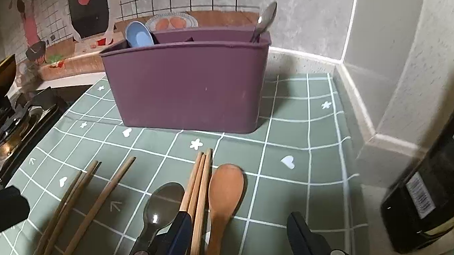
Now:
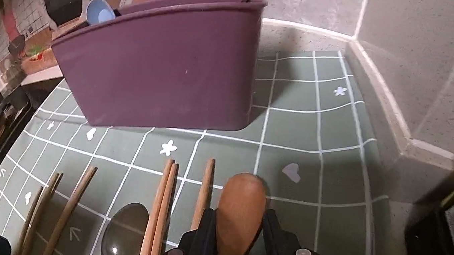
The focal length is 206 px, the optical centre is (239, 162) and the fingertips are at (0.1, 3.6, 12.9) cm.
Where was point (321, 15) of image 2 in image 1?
[314, 43]
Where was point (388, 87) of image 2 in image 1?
[362, 98]
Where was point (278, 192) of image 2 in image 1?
[279, 175]
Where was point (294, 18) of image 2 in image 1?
[292, 46]
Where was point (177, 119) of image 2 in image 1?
[200, 124]
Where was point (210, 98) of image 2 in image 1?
[228, 109]
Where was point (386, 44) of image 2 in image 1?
[365, 64]
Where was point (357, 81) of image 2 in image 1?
[339, 97]
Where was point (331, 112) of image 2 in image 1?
[318, 121]
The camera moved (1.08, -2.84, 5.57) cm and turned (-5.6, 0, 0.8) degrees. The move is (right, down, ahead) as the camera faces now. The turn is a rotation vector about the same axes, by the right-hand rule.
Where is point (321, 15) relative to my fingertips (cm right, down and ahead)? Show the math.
Same point in image 1: (314, 43)
Lens distortion: too large to triangulate
Depth by eye ≈ 20.4 cm
Right of the camera ≈ 10.9 cm
Down from the camera ≈ -19.4 cm
Offset = (right, down, depth) − fingertips = (10.9, -19.4, 20.4) − (0.1, 3.6, 12.9) = (10.8, -23.0, 7.5) cm
Between the fingers? no
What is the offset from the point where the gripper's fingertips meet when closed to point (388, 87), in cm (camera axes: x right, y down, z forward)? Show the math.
Same point in image 1: (362, 98)
Lens distortion: too large to triangulate
Depth by eye ≈ 13.8 cm
Right of the camera ≈ 13.2 cm
Down from the camera ≈ -6.6 cm
Offset = (right, down, depth) − fingertips = (13.2, -6.6, 13.8) − (0.1, 3.6, 12.9) = (13.1, -10.2, 0.9) cm
Between the fingers? no
